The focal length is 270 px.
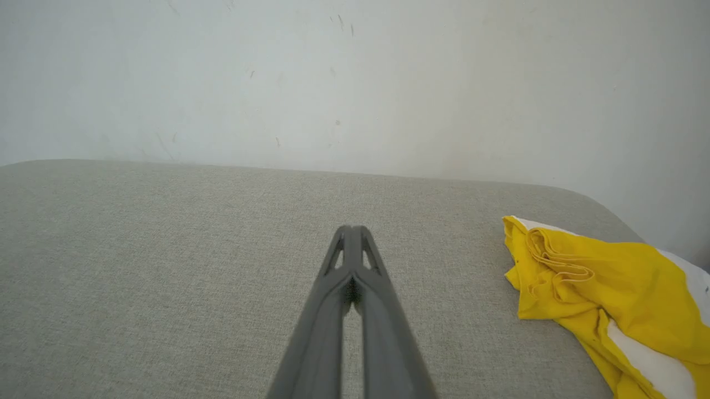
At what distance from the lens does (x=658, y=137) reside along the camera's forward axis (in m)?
0.468

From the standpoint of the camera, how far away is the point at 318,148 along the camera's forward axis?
56.0cm

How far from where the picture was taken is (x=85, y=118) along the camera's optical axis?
58.3cm

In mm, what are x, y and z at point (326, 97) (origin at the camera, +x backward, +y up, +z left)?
(-501, 184, 48)

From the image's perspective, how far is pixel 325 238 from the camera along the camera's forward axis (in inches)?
11.38

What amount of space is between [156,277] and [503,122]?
0.556m

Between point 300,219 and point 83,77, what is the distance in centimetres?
59.7

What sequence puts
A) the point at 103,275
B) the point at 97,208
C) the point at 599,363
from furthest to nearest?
the point at 97,208
the point at 103,275
the point at 599,363

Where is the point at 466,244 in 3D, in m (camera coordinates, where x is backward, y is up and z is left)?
(-0.291, -0.049, -0.122)

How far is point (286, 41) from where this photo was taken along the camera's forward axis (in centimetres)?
45.7

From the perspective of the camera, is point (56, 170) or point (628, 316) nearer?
point (628, 316)

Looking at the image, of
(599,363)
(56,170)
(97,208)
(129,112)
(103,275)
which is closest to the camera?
(599,363)

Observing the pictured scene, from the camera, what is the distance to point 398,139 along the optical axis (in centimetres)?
53.1

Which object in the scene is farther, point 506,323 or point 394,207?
point 394,207

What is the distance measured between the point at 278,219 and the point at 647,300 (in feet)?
1.101

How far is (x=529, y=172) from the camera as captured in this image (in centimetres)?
53.9

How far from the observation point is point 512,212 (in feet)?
1.151

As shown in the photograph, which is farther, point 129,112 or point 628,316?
point 129,112

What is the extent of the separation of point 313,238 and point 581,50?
506mm

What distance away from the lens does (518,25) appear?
1.341 feet

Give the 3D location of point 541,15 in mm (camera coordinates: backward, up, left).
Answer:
(-398, 277, -285)

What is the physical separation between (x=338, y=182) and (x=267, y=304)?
212 millimetres

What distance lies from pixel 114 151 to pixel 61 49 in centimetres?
22.0
